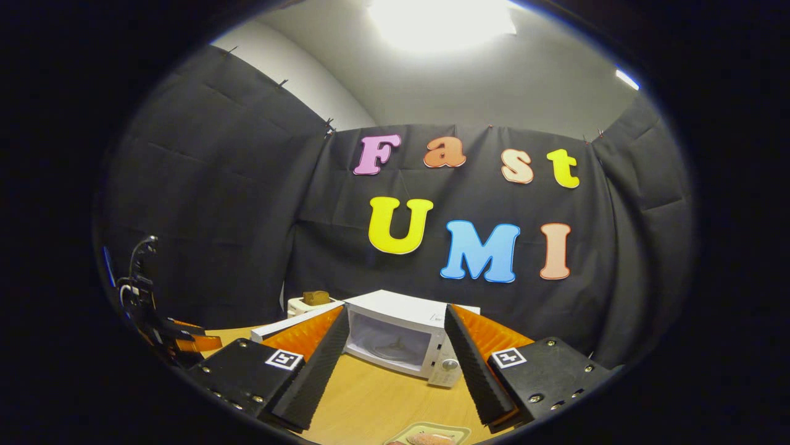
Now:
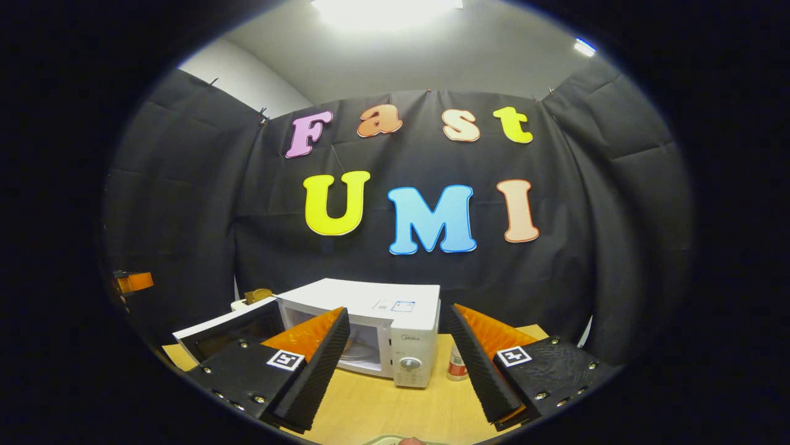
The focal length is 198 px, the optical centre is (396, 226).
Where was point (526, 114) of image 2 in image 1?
[576, 158]
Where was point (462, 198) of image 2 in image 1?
[510, 237]
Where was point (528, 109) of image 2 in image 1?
[578, 151]
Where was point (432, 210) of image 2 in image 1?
[482, 244]
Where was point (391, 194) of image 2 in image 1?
[449, 225]
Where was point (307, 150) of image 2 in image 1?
[375, 170]
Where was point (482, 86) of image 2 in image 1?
[536, 121]
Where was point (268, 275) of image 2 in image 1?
[322, 278]
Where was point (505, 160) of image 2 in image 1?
[551, 203]
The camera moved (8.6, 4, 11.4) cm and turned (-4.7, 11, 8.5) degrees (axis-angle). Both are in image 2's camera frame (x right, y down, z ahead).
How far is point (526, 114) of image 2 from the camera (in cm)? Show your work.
Same point in image 1: (576, 158)
Lens distortion: too large to triangulate
Estimated depth ~ 71.2 cm
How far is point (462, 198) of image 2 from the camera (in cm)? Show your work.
Same point in image 1: (510, 237)
Lens distortion: too large to triangulate
Estimated depth ~ 76.3 cm
